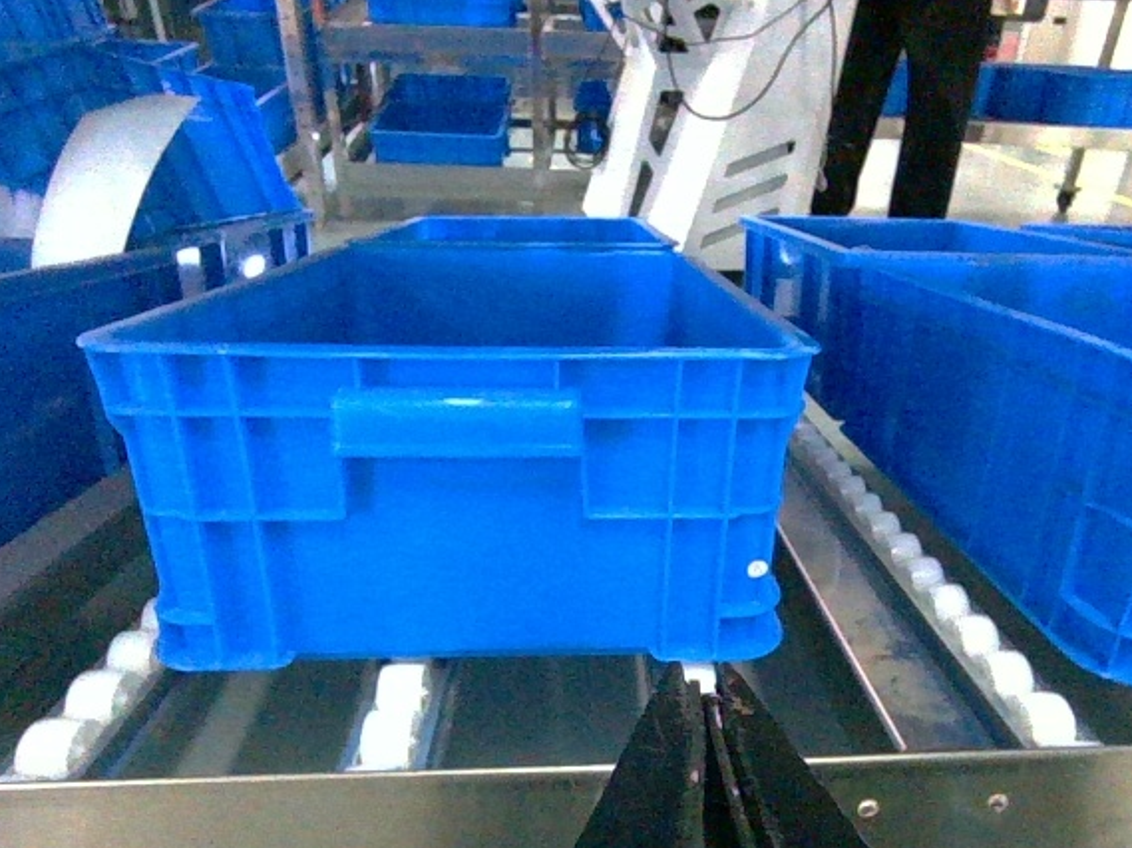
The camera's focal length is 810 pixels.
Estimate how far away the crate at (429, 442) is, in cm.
35.3
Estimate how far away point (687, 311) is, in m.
0.66
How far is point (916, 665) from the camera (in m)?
0.38
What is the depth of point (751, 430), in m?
0.36
